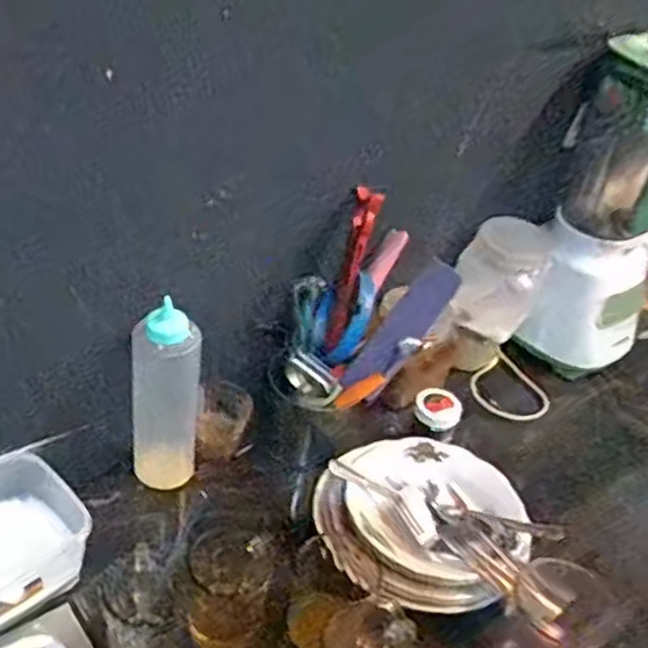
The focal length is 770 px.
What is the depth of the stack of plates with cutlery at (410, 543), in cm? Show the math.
Edges: (313, 522), (530, 522)
Actual span ≈ 22.9 cm
Span in the image = 530 - 313 = 217 px
Depth = focal length · actual span / span in the image = 770 · 22.9 / 217 = 81.3 cm
